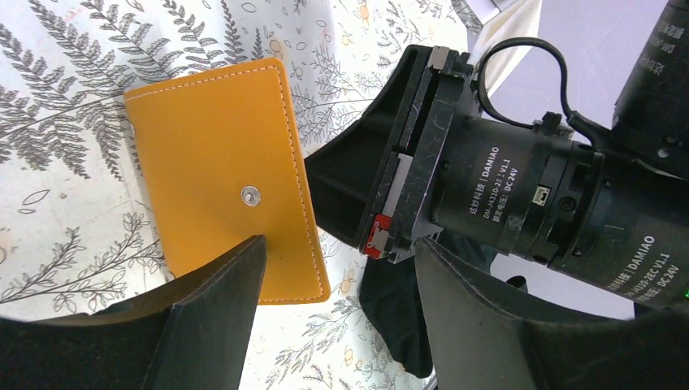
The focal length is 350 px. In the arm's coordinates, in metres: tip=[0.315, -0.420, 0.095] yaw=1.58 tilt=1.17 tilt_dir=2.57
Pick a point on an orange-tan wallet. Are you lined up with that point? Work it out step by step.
Orange-tan wallet: at (211, 118)
Spot straight below the gripper: (224, 231)
Error right in the picture ≈ -0.040 m
Error up in the picture ≈ 0.051 m
Picture right, in the arm's axes = (cos(yaw), sin(yaw)) = (cos(1.58), sin(1.58)) = (-0.009, 1.000)
Picture up, in the arm's axes = (-sin(yaw), cos(yaw)) = (-1.000, -0.009)
Move = error right * picture right + error up * picture up = -0.040 * (-0.009, 1.000) + 0.051 * (-1.000, -0.009) = (-0.051, -0.040) m
Target = tip + move = (0.315, -0.420) + (-0.051, -0.040) = (0.264, -0.460) m
Distance to move = sqrt((-0.051)^2 + (-0.040)^2) = 0.065 m
Lined up (within 0.02 m)? 0.065 >= 0.02, so no
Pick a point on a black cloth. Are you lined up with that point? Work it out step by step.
Black cloth: at (388, 292)
Spot straight below the gripper: (224, 231)
Error right in the picture ≈ 0.147 m
Error up in the picture ≈ -0.061 m
Picture right, in the arm's axes = (cos(yaw), sin(yaw)) = (cos(1.58), sin(1.58)) = (-0.009, 1.000)
Picture up, in the arm's axes = (-sin(yaw), cos(yaw)) = (-1.000, -0.009)
Move = error right * picture right + error up * picture up = 0.147 * (-0.009, 1.000) + (-0.061) * (-1.000, -0.009) = (0.060, 0.148) m
Target = tip + move = (0.315, -0.420) + (0.060, 0.148) = (0.375, -0.272) m
Distance to move = sqrt(0.060^2 + 0.148^2) = 0.160 m
Lined up (within 0.02 m)? 0.160 >= 0.02, so no
